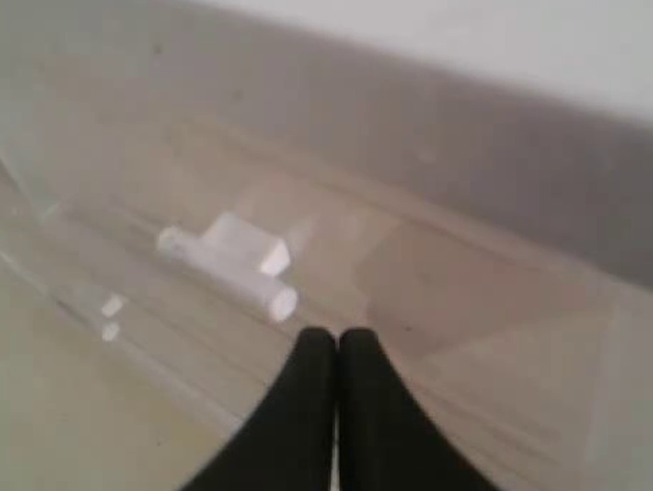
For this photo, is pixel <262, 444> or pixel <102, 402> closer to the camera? pixel <262, 444>
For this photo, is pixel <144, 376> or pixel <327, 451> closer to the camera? pixel <327, 451>
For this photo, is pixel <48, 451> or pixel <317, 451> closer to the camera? pixel <317, 451>
